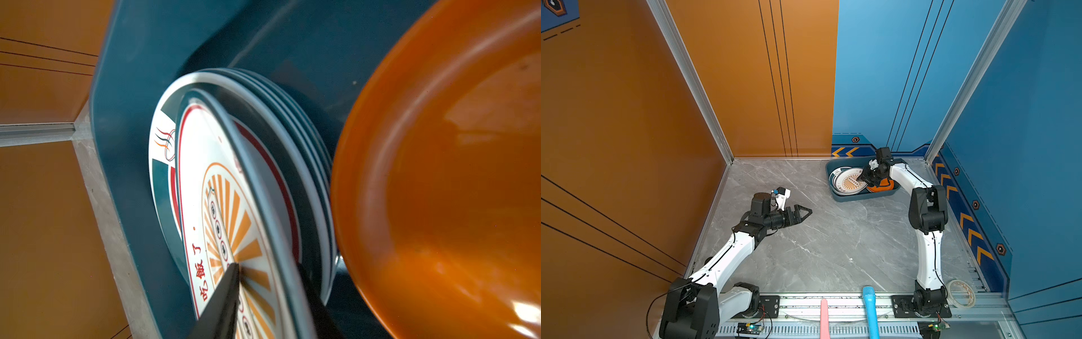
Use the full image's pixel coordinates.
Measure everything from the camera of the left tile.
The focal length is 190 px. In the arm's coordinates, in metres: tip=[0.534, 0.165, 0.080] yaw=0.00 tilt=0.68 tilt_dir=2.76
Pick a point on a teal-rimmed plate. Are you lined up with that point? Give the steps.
Teal-rimmed plate: at (159, 181)
Spot straight below the gripper: (262, 272)
Error right in the image: about -0.136 m
Error up in the image: about 0.012 m
Image right, in the arm's axes = (cos(yaw), sin(yaw)) = (cos(0.00), sin(0.00)) = (1.000, 0.000)
Image up, in the arm's axes = (-sin(yaw), cos(yaw)) = (0.000, 1.000)
Move = error right * image right + error up * image up = -0.136 * (1.000, 0.000) + 0.012 * (0.000, 1.000) = (-0.136, 0.012) m
Target = tip + move = (0.534, 0.165) + (-0.136, 0.012) = (0.398, 0.177) m
Length of the move = sqrt((-0.136)^2 + 0.012^2) = 0.137 m
Lined up (within 0.02 m)? 0.137 >= 0.02, so no
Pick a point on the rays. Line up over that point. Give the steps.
Rays: at (246, 252)
Spot straight below the gripper: (262, 272)
Error right in the image: about -0.001 m
Error up in the image: about 0.016 m
Image right, in the arm's axes = (cos(yaw), sin(yaw)) = (cos(0.00), sin(0.00)) = (1.000, 0.000)
Image up, in the arm's axes = (-sin(yaw), cos(yaw)) = (0.000, 1.000)
Move = error right * image right + error up * image up = -0.001 * (1.000, 0.000) + 0.016 * (0.000, 1.000) = (-0.001, 0.016) m
Target = tip + move = (0.534, 0.165) + (-0.001, 0.016) = (0.533, 0.181) m
Length of the move = sqrt((-0.001)^2 + 0.016^2) = 0.016 m
Lined up already (within 0.02 m)? 0.016 < 0.02, so yes
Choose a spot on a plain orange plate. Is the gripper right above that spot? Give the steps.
Plain orange plate: at (453, 175)
Spot straight below the gripper: (262, 272)
Error right in the image: about 0.066 m
Error up in the image: about 0.049 m
Image right, in the arm's axes = (cos(yaw), sin(yaw)) = (cos(0.00), sin(0.00)) = (1.000, 0.000)
Image up, in the arm's axes = (-sin(yaw), cos(yaw)) = (0.000, 1.000)
Move = error right * image right + error up * image up = 0.066 * (1.000, 0.000) + 0.049 * (0.000, 1.000) = (0.066, 0.049) m
Target = tip + move = (0.534, 0.165) + (0.066, 0.049) = (0.600, 0.214) m
Length of the move = sqrt(0.066^2 + 0.049^2) = 0.082 m
Lined up (within 0.02 m)? 0.082 >= 0.02, so no
